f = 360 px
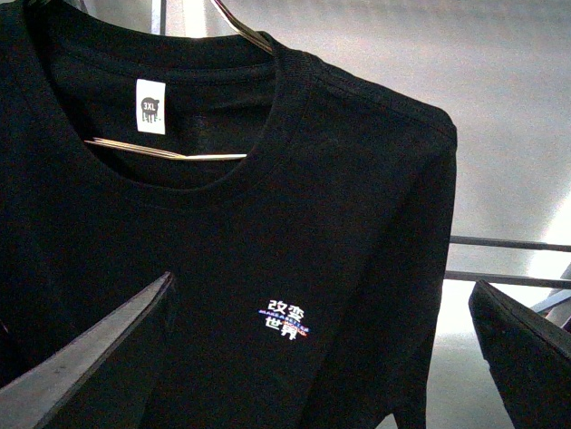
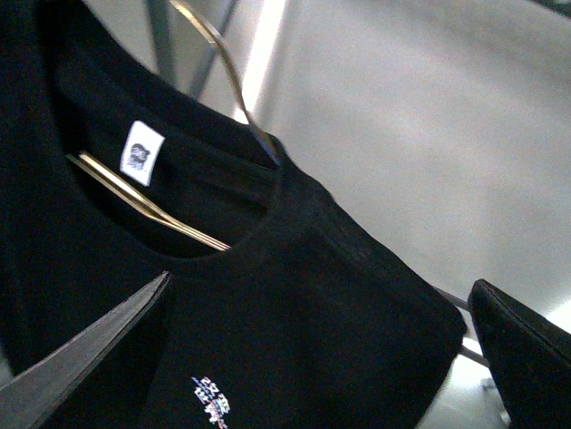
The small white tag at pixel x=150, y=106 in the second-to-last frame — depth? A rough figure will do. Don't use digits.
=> two hundred thirty-three millimetres
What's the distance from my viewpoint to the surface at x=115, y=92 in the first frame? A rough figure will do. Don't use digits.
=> two hundred thirty-two millimetres
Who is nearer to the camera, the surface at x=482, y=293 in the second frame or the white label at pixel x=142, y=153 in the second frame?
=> the surface at x=482, y=293 in the second frame
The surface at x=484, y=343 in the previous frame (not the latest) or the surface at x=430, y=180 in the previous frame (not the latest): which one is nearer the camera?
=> the surface at x=484, y=343 in the previous frame (not the latest)
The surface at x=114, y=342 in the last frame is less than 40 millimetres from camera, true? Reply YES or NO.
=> NO
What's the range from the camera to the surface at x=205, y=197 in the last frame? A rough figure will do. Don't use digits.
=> one hundred eighty-six millimetres
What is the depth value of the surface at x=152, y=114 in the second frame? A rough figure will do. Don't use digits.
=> one hundred eighty millimetres
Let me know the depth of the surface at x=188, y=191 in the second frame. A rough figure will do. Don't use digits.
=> one hundred eighty-seven millimetres
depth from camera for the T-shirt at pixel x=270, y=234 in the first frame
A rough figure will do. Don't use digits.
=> two hundred sixty-seven millimetres
